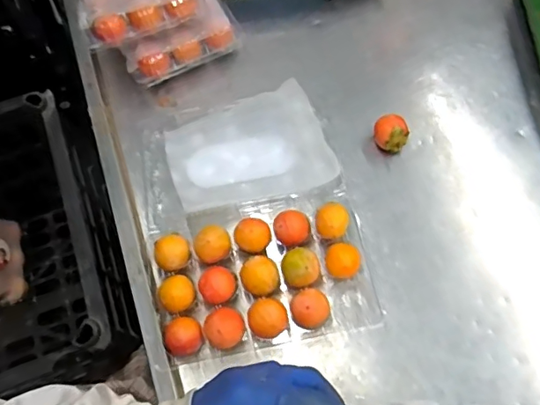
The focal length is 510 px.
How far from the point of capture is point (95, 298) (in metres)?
0.525

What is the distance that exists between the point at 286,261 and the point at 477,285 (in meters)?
0.209

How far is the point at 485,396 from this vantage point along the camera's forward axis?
1.663 ft

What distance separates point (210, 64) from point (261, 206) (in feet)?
0.740

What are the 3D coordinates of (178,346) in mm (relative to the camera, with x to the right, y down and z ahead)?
(-90, 142, 509)

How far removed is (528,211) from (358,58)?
11.49 inches

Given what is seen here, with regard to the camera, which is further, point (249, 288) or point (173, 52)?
point (173, 52)

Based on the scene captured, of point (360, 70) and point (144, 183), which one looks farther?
point (360, 70)

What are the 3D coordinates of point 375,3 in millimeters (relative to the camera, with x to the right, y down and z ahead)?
(150, -282, 723)

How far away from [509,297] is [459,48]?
343 millimetres

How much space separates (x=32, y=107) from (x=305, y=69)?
0.344 meters

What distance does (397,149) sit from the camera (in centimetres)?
60.0

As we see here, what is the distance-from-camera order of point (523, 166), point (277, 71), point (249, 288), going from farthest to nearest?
point (277, 71), point (523, 166), point (249, 288)

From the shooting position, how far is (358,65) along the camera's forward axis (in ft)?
2.250

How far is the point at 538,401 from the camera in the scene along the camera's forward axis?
1.634 feet

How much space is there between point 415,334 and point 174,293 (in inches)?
10.06

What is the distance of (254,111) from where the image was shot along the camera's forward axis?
0.639 m

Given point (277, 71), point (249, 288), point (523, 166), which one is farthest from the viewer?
point (277, 71)

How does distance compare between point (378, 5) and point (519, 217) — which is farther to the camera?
point (378, 5)

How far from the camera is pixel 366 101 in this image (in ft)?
2.164

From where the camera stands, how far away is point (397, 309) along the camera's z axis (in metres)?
0.552

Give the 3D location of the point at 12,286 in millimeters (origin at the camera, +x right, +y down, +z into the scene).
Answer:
(-374, 122, 758)

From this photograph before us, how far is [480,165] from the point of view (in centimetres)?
60.0
